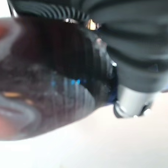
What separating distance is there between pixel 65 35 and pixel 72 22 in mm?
13

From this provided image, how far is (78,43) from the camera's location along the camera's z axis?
0.245 ft

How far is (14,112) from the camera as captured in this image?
0.067 meters

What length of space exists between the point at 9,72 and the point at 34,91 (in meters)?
0.017

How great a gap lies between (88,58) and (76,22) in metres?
0.025

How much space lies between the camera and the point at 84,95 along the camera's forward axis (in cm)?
8.2

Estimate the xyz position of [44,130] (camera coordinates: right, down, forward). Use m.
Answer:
(-0.028, 0.033, 0.078)

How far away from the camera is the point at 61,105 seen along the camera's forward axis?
0.076 meters

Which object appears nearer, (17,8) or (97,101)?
(17,8)

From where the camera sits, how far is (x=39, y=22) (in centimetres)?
6.9

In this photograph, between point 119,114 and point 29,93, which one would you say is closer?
point 29,93

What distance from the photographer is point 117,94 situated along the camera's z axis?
94 mm

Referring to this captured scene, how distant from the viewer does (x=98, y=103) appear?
0.302 ft

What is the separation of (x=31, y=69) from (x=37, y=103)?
21 mm

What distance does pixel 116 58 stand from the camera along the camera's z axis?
0.066 metres

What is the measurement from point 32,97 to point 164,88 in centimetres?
7.9

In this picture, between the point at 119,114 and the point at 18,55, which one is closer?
the point at 18,55

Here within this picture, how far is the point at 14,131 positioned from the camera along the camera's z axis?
0.071m

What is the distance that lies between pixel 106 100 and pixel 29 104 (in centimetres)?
5.8

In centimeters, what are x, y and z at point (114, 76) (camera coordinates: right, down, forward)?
(2.4, -0.6, 9.3)

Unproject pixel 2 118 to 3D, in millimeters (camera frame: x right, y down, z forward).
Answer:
(-51, 21, 67)
